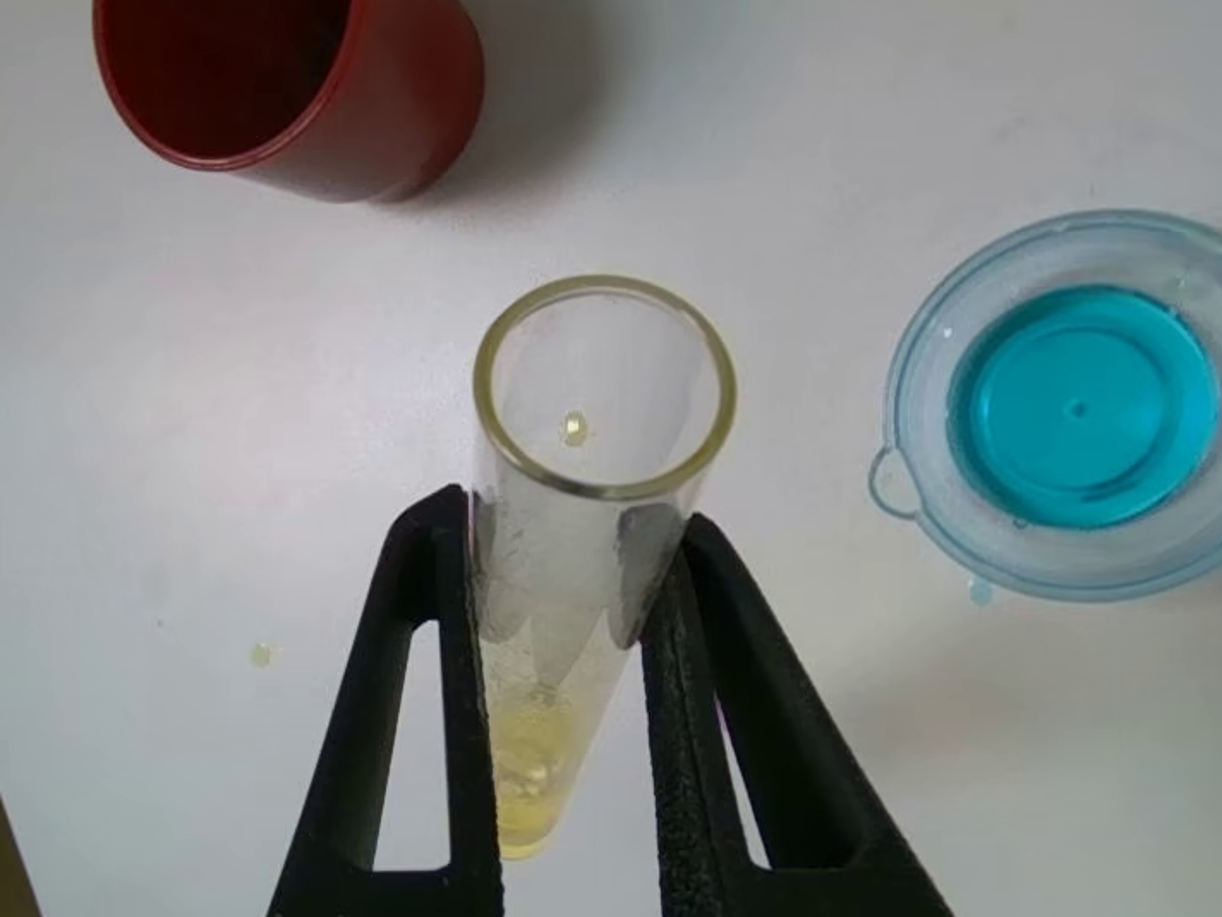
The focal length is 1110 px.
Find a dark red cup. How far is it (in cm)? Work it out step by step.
Position in the image: (289, 62)
Edge pixels: (103, 79), (483, 79)
Apparent size = 483 − 103 = 380 px
Physical size ≈ 11.0 cm
Distance from the camera = focal length × physical size ÷ apparent size = 1110 × 11.0 ÷ 380 = 32.1 cm
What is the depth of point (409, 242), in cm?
36.1
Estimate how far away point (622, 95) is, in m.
0.328
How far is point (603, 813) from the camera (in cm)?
35.8
